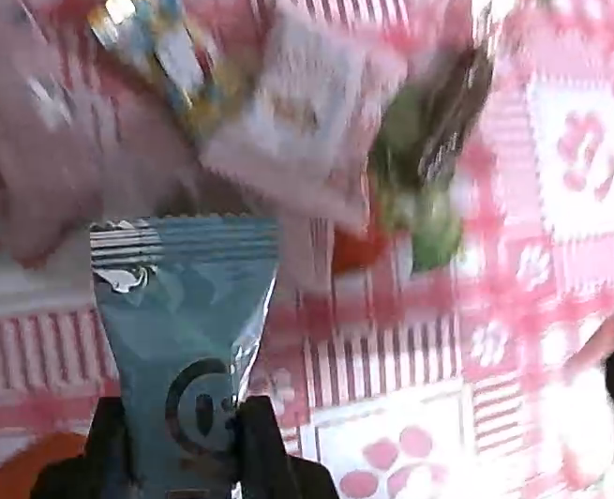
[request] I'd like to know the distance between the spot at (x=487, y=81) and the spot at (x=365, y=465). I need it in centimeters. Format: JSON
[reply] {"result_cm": 16.1}
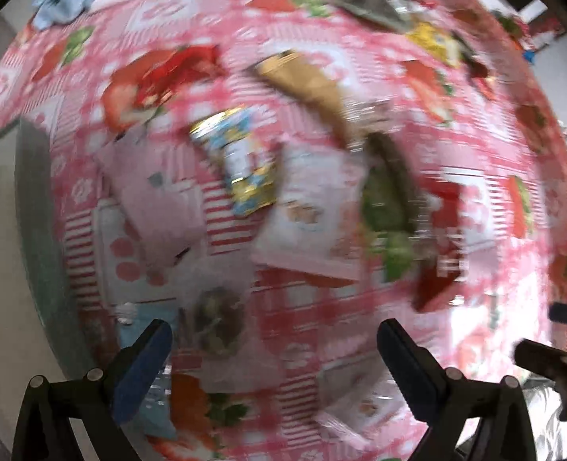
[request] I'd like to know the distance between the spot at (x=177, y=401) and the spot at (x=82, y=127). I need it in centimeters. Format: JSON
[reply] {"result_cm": 18.4}
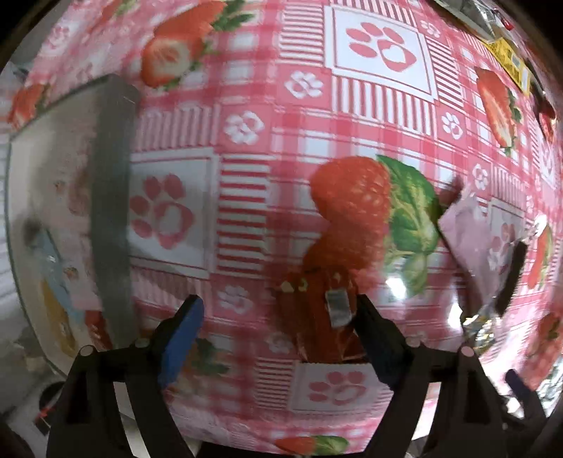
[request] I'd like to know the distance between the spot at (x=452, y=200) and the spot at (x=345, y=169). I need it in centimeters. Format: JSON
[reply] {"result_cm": 7.2}
